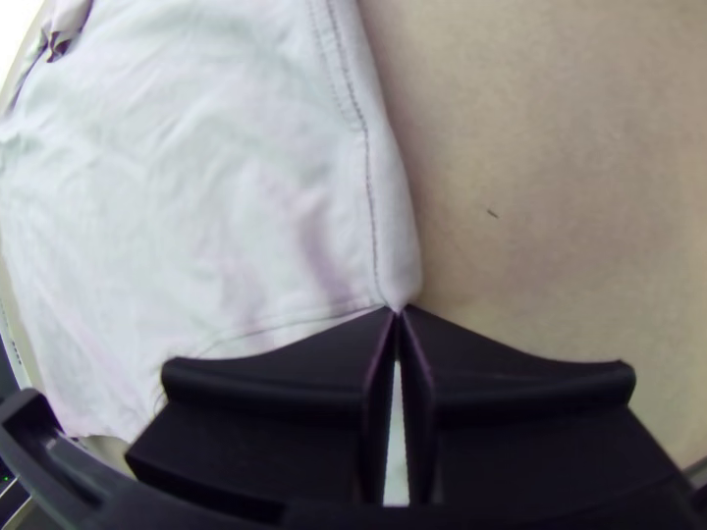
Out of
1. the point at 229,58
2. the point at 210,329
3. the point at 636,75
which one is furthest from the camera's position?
the point at 210,329

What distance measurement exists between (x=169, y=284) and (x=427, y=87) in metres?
0.151

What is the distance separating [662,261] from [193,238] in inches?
7.75

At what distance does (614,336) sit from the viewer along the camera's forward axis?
9.8 cm

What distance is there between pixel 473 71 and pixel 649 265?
9.6cm

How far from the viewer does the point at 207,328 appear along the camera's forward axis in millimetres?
153

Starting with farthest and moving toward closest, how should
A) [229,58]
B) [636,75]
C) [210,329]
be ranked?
[210,329], [229,58], [636,75]

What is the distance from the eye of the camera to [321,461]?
0.035 m

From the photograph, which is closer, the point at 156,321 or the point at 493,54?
the point at 493,54

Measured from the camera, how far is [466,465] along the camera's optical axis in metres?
0.033

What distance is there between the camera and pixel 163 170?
0.144 meters

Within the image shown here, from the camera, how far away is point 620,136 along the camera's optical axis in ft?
0.268

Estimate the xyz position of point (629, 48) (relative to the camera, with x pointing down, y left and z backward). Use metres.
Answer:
(-0.076, -0.097, -0.070)

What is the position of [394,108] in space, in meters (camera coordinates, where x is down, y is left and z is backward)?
(-0.053, -0.013, -0.104)

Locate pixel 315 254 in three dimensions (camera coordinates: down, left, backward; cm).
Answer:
(-0.4, 1.4, -12.1)

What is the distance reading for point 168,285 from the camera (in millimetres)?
158

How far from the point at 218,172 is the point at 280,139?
0.116ft

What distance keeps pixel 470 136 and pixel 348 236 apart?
5.3cm

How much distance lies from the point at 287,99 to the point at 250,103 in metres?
0.018

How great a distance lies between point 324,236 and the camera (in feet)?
0.389

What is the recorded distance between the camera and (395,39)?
0.323ft

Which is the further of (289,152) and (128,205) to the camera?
(128,205)

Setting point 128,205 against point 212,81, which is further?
point 128,205
